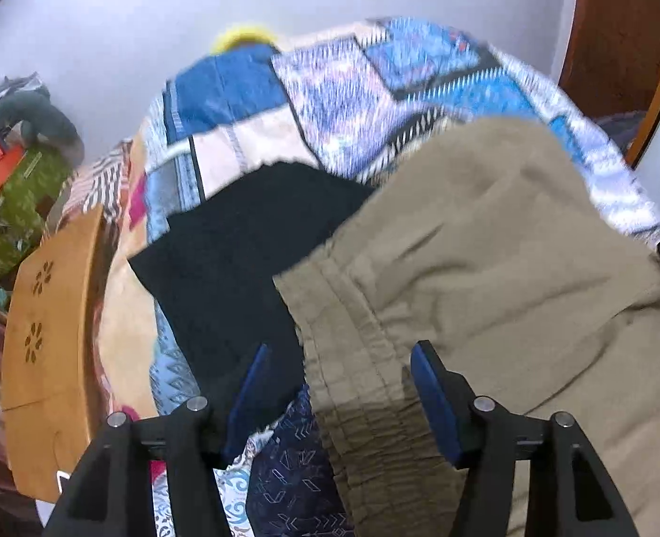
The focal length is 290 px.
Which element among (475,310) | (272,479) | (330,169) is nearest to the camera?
(475,310)

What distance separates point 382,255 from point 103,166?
0.77m

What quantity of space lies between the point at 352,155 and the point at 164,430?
1.196 feet

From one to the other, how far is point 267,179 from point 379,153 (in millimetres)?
143

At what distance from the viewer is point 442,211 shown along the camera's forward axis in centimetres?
18.1

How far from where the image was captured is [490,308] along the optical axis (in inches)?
5.11

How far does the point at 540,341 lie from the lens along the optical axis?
11.1cm

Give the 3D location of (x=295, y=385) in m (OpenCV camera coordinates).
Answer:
(-0.027, 0.088, 0.207)

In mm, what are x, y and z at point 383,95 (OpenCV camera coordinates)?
(88, -292, 423)

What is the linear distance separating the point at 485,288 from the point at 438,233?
4.8 cm

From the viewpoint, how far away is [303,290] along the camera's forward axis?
0.21m

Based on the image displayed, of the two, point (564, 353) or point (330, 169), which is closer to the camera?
point (564, 353)

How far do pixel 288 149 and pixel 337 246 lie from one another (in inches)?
9.46

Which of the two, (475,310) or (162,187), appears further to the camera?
(162,187)

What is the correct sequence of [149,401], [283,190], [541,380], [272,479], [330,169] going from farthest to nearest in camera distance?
1. [330,169]
2. [283,190]
3. [149,401]
4. [272,479]
5. [541,380]

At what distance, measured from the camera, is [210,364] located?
22.7 centimetres

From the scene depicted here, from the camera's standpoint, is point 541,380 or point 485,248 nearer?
point 541,380

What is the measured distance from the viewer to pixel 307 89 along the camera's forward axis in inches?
16.17

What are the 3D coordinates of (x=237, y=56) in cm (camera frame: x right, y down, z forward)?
(-18.1, -40.5, 42.7)

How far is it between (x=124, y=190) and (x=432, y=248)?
0.66 metres

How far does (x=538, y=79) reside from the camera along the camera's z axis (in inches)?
13.32

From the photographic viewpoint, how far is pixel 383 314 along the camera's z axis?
162 millimetres

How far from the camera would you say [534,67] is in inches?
51.49
